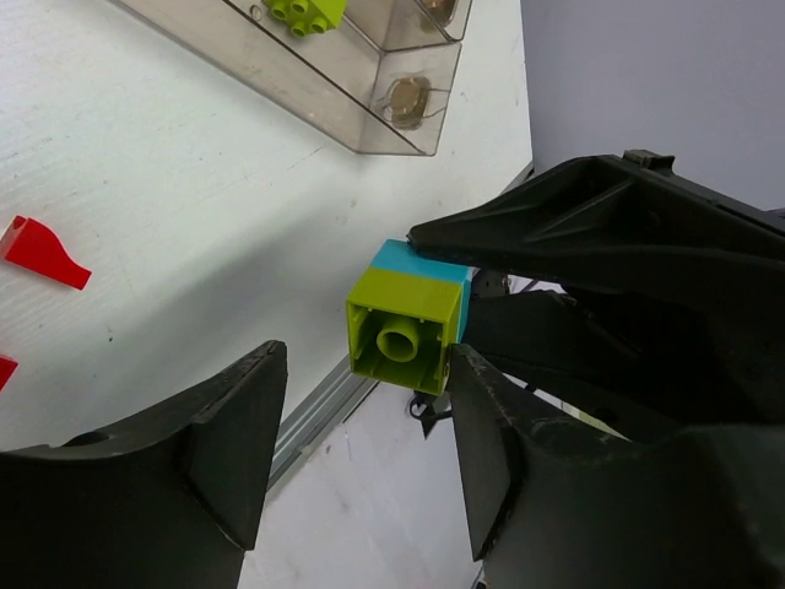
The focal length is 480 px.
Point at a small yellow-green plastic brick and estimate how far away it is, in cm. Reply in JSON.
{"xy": [309, 19], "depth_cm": 27.5}
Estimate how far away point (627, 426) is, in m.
0.168
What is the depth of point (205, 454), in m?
0.085
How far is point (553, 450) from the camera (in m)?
0.066
